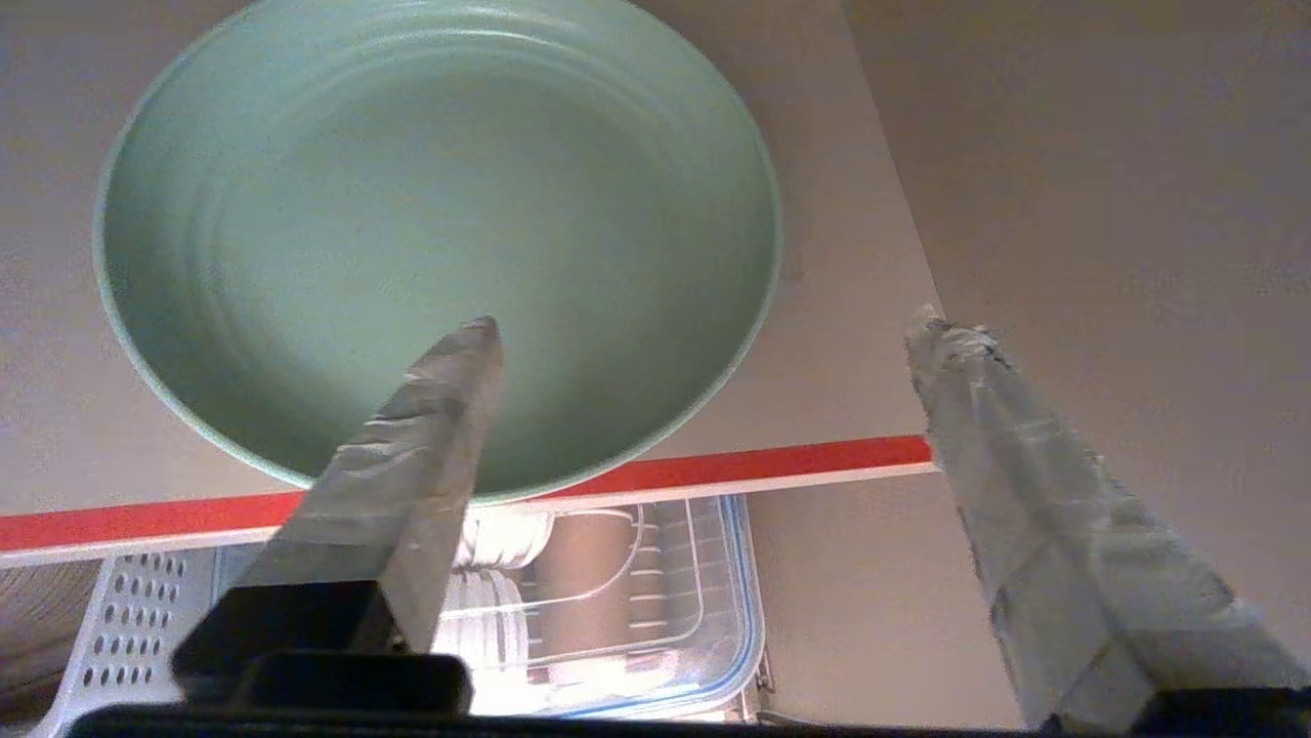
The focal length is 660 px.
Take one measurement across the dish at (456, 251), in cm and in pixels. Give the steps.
Real size ≈ 19.7 cm
Opposite edges: (94, 251), (779, 251)
Size in pixels = 779 − 94 = 685 px
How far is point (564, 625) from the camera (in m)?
0.37
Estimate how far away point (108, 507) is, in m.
0.18
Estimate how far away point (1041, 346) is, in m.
0.19
